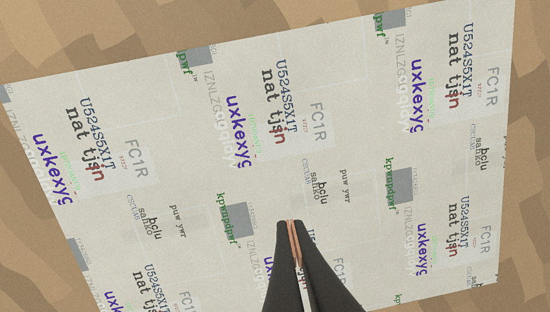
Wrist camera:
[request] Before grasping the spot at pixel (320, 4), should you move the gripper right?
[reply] Yes.
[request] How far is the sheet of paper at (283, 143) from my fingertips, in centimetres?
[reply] 6.1 centimetres.
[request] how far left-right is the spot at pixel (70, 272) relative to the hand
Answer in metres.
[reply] 0.141 metres left.
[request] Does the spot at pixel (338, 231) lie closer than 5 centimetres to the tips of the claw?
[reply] No.
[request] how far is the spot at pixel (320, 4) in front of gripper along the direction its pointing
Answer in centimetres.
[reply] 5.4 centimetres.
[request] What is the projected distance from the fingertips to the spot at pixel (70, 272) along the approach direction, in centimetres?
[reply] 5.4 centimetres.
